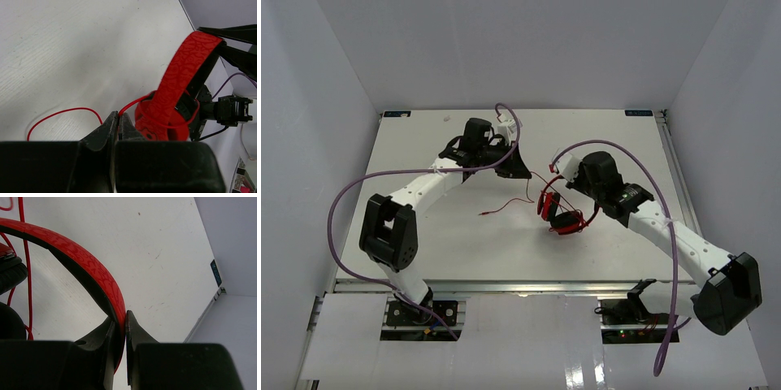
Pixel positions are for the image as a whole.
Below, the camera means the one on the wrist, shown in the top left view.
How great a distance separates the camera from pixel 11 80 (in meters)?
0.237

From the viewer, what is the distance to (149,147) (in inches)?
1.32

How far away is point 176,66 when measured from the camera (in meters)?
0.181

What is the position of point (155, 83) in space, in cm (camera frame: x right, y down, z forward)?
(8.2, -3.9, 43.2)

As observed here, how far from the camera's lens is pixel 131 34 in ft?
1.271

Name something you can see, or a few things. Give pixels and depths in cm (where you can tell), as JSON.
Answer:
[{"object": "headphones", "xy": [180, 84], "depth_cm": 17.7}, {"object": "thin red cord", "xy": [60, 111]}]

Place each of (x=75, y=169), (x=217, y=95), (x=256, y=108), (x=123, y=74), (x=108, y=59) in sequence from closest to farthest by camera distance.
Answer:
(x=75, y=169), (x=108, y=59), (x=123, y=74), (x=256, y=108), (x=217, y=95)

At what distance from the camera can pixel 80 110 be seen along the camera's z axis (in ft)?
0.989

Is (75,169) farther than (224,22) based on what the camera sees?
No

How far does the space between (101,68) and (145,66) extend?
129mm

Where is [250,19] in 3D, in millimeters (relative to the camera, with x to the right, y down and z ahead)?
(417, -260, 521)

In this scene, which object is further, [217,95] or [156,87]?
[217,95]

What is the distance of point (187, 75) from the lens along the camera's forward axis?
0.570ft

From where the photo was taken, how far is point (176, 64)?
0.181m

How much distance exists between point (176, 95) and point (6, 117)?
0.799ft

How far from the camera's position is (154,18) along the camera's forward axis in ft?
1.453

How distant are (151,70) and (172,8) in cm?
23.4

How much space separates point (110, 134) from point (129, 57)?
0.316m
